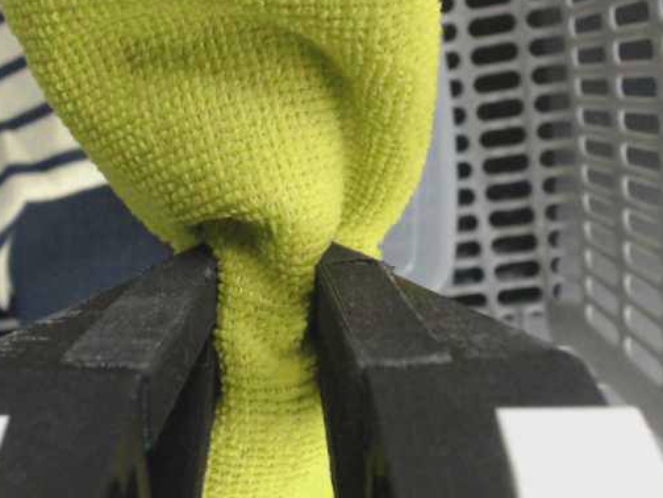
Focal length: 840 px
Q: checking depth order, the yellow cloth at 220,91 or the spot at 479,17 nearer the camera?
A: The yellow cloth at 220,91
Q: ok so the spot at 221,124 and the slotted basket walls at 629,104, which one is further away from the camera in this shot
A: The slotted basket walls at 629,104
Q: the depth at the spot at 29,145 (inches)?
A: 12.5 in
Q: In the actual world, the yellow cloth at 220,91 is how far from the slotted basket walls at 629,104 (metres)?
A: 0.269 m
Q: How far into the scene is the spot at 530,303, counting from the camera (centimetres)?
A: 46.6 cm
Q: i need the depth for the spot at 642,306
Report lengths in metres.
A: 0.373 m
